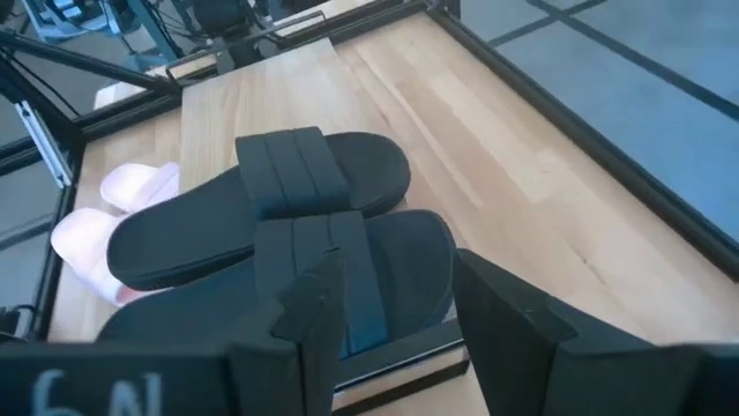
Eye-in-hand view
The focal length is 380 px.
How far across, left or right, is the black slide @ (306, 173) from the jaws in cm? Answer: left 5.6 centimeters
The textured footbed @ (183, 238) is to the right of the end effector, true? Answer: no
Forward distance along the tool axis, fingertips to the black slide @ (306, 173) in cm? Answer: 16.7 centimeters
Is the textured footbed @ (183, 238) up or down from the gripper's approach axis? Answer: down
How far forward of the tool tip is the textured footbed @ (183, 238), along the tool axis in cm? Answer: 16.8 centimeters
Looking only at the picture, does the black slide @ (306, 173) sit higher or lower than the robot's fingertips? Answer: higher
